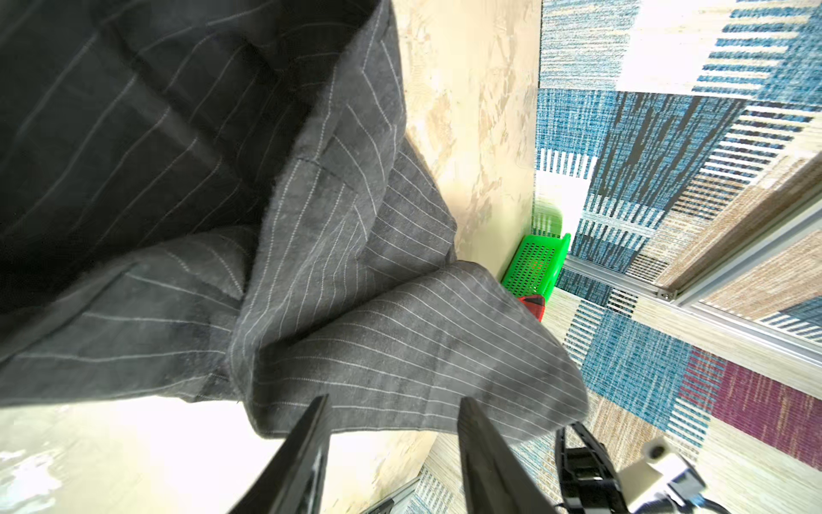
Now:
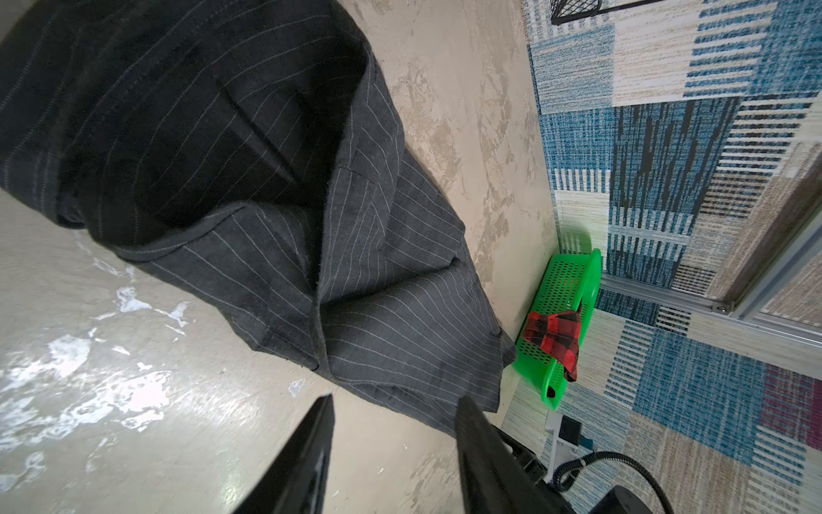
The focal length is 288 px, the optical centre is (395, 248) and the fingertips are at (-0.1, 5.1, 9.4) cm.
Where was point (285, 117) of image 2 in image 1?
[228, 81]
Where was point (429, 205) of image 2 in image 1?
[422, 202]
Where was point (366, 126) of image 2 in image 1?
[354, 104]
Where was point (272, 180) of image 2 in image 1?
[208, 184]
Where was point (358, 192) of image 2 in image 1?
[326, 199]
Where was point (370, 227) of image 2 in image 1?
[350, 236]
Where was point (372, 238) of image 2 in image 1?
[352, 248]
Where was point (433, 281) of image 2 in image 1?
[427, 285]
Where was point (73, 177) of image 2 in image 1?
out of view
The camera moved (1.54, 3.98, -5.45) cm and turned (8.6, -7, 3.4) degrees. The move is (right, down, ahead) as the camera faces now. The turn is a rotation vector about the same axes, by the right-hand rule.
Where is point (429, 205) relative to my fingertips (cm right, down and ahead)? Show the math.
In image 1: (422, 202)
Lens distortion: small
Without the rotation = (422, 202) rotated by (-8.6, 7, -3.4) degrees = (456, 243)
Disparity in y = 243 − 205 = 38 px
Pixels from centre = 243 − 248 = -5 px
Depth = (focal length × move down − pixels from centre × move ahead) / disparity = (288 × 3.98 − (-5) × (-5.45)) / 38 = (1146.24 − 27.25) / 38 = 1118.99 / 38 = 29.4 cm
Right of the camera ≈ 3.5 cm
Down from the camera ≈ -4.2 cm
From the fingertips = (right, down, depth) − fingertips = (3.5, -4.2, 29.4) − (-0.1, 5.1, 9.4) = (3.6, -9.3, 20.0) cm
Would closing now pinch that exact spot? no
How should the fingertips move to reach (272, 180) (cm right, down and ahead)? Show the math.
In image 1: (208, 184)
Lens distortion: small
Without the rotation = (208, 184) rotated by (-8.6, 7, -3.4) degrees = (255, 240)
Disparity in y = 240 − 180 = 60 px
Pixels from centre = 240 − 248 = -8 px
Depth = (focal length × move down − pixels from centre × move ahead) / disparity = (288 × 3.98 − (-8) × (-5.45)) / 60 = (1146.24 − 43.6) / 60 = 1102.64 / 60 = 18.4 cm
Right of the camera ≈ -7.9 cm
Down from the camera ≈ -4.1 cm
From the fingertips = (right, down, depth) − fingertips = (-7.9, -4.1, 18.4) − (-0.1, 5.1, 9.4) = (-7.8, -9.2, 9.0) cm
Would closing now pinch that exact spot? no
